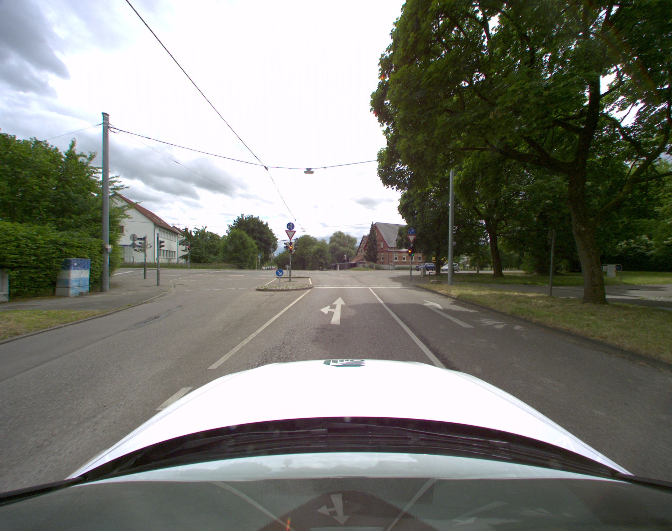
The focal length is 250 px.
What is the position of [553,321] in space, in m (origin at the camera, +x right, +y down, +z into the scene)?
(5.13, 1.36, 6.06)

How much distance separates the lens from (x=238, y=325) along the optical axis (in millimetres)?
6115

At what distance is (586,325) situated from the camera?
555 centimetres

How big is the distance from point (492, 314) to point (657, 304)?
634 cm

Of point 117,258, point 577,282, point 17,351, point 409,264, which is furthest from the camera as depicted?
point 409,264

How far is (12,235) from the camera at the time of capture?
891 cm

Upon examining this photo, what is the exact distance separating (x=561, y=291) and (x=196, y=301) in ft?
54.9

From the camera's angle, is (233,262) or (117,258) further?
(233,262)

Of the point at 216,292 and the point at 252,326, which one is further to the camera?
the point at 216,292

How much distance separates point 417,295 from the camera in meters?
12.4

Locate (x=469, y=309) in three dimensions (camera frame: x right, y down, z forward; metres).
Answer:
(4.44, 1.55, 8.66)

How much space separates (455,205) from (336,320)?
16090mm

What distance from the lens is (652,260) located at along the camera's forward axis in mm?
33904

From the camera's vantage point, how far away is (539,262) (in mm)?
26610

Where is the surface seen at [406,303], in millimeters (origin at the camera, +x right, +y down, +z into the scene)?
(2556, 1503, 9779)

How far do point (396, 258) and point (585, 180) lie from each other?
153ft

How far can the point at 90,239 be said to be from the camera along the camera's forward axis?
38.9 feet

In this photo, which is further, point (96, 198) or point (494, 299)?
point (96, 198)

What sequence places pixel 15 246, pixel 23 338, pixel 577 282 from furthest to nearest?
pixel 577 282 → pixel 15 246 → pixel 23 338

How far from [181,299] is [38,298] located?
487 cm

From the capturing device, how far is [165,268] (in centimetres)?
3541

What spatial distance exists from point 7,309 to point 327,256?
6125 centimetres

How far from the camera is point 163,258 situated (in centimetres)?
4527
